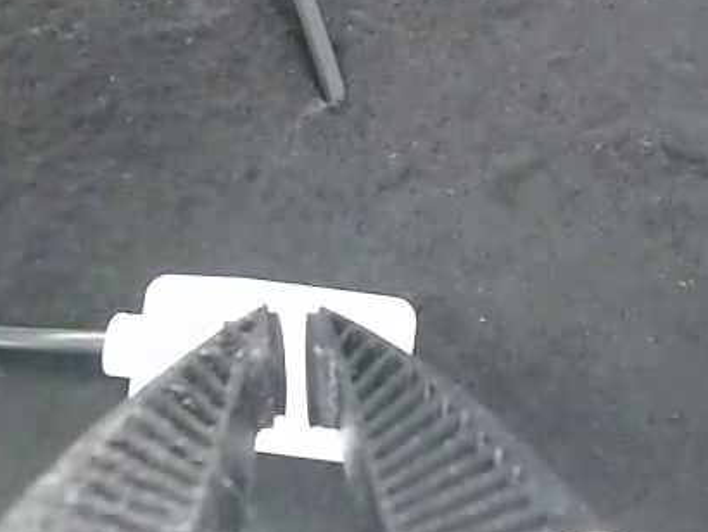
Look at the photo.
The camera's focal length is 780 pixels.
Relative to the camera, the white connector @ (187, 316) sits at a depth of 146 millimeters.
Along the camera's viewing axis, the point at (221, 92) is 164 millimeters out.
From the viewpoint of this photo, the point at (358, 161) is 165 millimeters away.
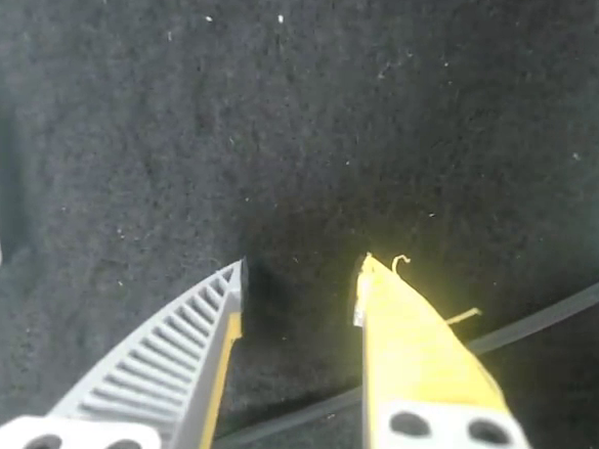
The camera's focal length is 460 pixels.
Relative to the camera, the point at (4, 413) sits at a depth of 132 millimeters.
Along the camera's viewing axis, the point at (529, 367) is 132 millimeters out.
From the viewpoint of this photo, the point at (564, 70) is 126 millimeters away.
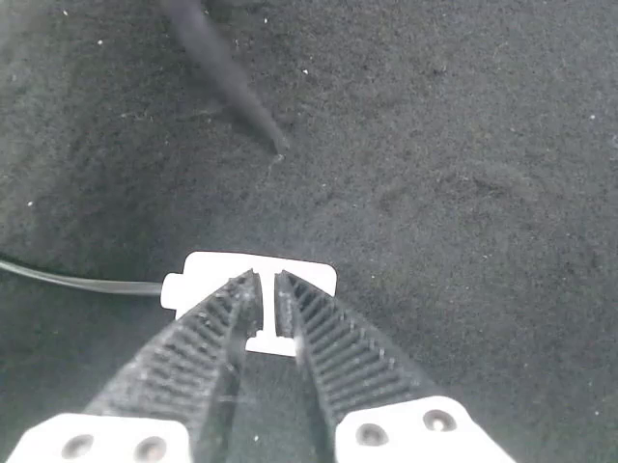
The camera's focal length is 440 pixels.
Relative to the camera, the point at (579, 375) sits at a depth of 161 millimeters.
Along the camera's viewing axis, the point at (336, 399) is 84 millimeters out.
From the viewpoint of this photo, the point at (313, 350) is 97 millimeters away.
